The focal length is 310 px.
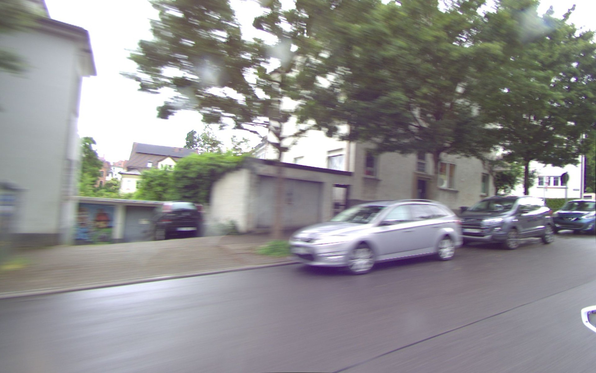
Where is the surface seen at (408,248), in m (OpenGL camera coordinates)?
(2.47, -1.32, -7.00)

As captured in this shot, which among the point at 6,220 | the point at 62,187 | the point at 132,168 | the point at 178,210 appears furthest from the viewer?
the point at 132,168

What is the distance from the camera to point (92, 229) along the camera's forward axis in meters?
16.0

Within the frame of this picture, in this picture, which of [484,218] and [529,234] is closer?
[484,218]

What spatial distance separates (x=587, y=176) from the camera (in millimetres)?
41010

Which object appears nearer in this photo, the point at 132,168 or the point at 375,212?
the point at 375,212

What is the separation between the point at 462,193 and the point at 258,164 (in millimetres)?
13873

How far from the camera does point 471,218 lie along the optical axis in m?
9.78

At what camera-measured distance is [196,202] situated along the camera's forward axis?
12600mm

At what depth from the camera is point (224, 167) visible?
42.7 ft

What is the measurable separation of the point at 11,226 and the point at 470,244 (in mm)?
12243

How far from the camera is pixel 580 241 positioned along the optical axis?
10.1 m

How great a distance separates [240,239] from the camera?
10.0 metres

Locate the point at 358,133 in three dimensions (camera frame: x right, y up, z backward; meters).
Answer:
(2.24, 2.07, -11.84)

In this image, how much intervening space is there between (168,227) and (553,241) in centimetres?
1350

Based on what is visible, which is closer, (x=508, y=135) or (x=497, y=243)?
(x=497, y=243)

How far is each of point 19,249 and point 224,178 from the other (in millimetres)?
6890

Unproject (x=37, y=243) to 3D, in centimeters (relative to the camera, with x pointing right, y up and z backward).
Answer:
(-724, -144, -842)

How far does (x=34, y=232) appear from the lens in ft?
27.7

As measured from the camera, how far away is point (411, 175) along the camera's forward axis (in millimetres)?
16546

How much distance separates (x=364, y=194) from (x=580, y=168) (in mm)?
44204

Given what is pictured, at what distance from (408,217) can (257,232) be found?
19.9ft

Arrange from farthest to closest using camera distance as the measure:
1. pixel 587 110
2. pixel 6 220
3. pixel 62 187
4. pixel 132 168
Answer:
pixel 132 168 → pixel 587 110 → pixel 62 187 → pixel 6 220
